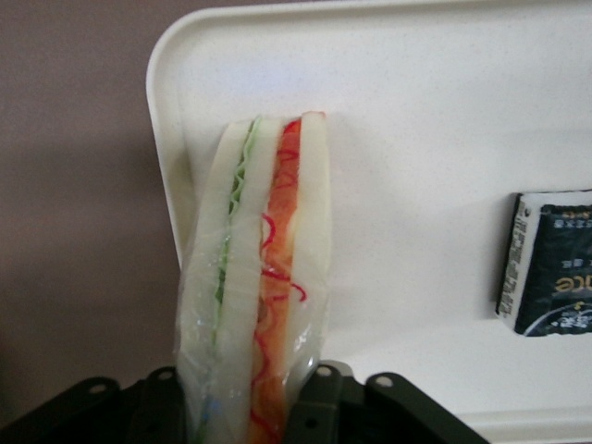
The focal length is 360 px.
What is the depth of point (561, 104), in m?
0.176
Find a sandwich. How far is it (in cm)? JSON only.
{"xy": [264, 277], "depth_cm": 11.5}
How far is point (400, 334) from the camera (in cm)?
22.3
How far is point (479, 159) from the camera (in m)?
0.185
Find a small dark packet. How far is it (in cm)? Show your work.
Position in the image: (550, 264)
Endpoints: (543, 192), (543, 336)
Span in pixels = 336 − 192 = 144 px
True span ≈ 7.7 cm
Depth = focal length × true span ÷ span in pixels = 360 × 7.7 ÷ 144 = 19.2 cm
